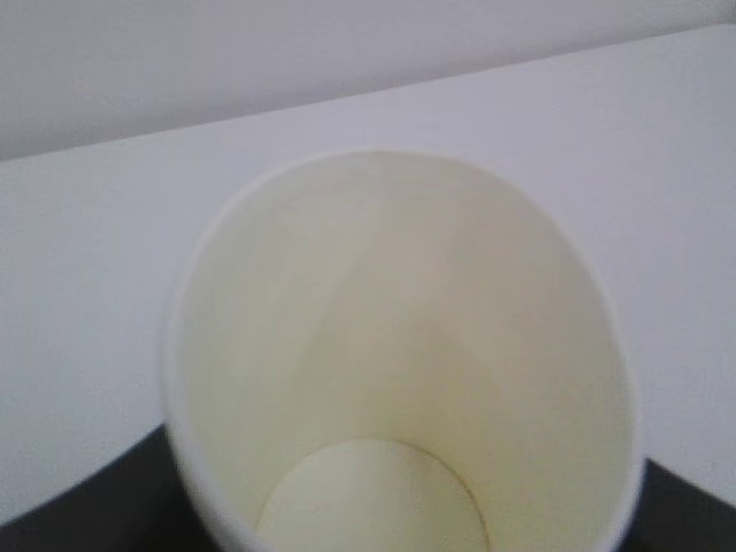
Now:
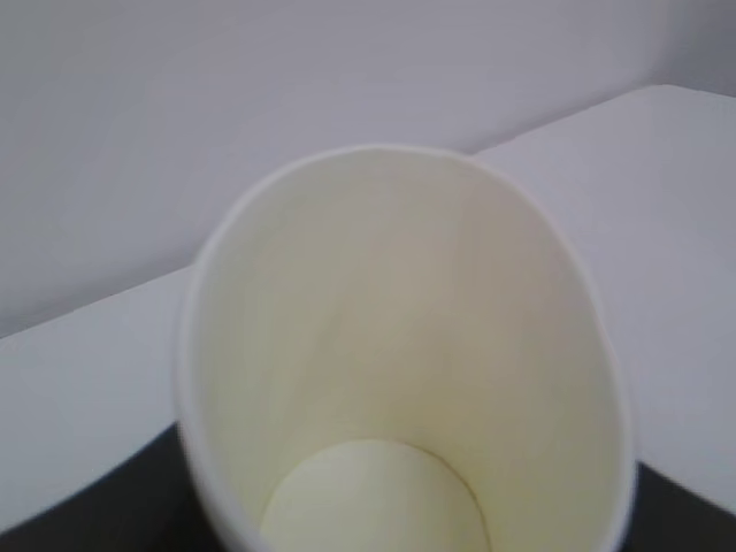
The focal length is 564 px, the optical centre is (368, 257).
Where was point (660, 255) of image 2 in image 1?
[730, 185]
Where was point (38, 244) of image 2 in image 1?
[7, 59]
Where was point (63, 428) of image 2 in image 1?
[7, 265]
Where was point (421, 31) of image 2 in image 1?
out of view
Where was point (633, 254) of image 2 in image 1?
[698, 180]
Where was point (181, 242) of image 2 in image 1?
[177, 94]
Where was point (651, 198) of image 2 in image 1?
[723, 127]
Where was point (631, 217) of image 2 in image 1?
[699, 143]
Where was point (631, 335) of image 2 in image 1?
[692, 261]
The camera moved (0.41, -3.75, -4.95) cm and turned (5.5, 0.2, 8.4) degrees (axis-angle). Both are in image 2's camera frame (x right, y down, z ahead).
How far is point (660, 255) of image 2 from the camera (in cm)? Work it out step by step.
Same point in image 1: (730, 185)
Lens distortion: small
With the camera's turn undone = (730, 185) rotated by (-5.5, -0.2, -8.4) degrees = (713, 188)
Shift in y = 188 - 255 = -67 px
Pixels from centre = 188 - 257 = -69 px
Depth = (focal length · move down - pixels from centre · move ahead) / shift = (564 · (-3.75) - (-69) · (-4.95)) / (-67) = (-2115 - 341.55) / (-67) = -2456.55 / (-67) = 36.7 cm
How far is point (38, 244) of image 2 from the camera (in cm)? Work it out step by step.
Same point in image 1: (7, 59)
Lens distortion: small
With the camera's turn undone = (7, 59) rotated by (-5.5, -0.2, -8.4) degrees = (-8, 171)
Shift in y = 171 - 244 = -73 px
Pixels from centre = 171 - 257 = -86 px
Depth = (focal length · move down - pixels from centre · move ahead) / shift = (564 · (-3.75) - (-86) · (-4.95)) / (-73) = (-2115 - 425.7) / (-73) = -2540.7 / (-73) = 34.8 cm
